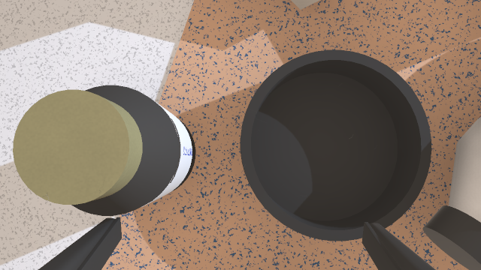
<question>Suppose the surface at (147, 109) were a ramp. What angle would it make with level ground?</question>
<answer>63 degrees</answer>
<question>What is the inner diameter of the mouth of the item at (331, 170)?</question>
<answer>3.0 inches</answer>
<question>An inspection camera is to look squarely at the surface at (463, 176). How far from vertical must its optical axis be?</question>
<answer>87 degrees</answer>
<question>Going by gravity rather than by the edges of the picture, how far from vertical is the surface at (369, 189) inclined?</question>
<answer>90 degrees</answer>
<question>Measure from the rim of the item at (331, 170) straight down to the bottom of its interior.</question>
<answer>0.9 inches</answer>
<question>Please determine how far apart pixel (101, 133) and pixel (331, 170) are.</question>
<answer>4.8 inches</answer>
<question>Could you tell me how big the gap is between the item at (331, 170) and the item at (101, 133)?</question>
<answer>0.9 inches</answer>
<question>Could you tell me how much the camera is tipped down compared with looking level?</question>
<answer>86 degrees</answer>
